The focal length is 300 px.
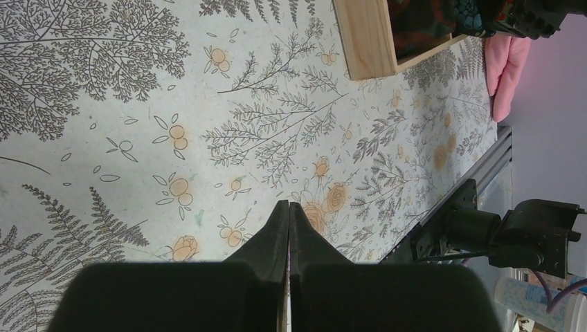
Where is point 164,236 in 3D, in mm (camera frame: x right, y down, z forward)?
(-87, 44, 196)

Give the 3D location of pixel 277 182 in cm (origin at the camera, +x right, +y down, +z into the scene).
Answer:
(-1.4, 1.2, 25.0)

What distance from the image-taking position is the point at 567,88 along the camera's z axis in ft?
1.76

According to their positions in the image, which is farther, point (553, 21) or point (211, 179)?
point (553, 21)

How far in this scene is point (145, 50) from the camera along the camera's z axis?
0.18m

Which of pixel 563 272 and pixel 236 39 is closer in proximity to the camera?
pixel 236 39

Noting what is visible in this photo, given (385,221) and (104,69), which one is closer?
(104,69)

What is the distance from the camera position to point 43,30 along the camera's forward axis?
0.15 meters

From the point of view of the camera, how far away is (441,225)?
1.428 ft

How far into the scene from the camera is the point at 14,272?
0.15m

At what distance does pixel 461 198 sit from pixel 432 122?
151mm

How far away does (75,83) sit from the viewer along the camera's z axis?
0.518 feet

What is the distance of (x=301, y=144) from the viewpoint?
0.26 m

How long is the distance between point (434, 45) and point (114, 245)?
32.1 centimetres

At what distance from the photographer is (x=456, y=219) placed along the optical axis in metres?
0.43

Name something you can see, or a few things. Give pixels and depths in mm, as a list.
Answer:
- floral tablecloth (208,124): 207 mm
- pink towel (504,66): 496 mm

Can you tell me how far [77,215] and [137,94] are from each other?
0.252 feet

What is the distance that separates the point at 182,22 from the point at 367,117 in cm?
20.1
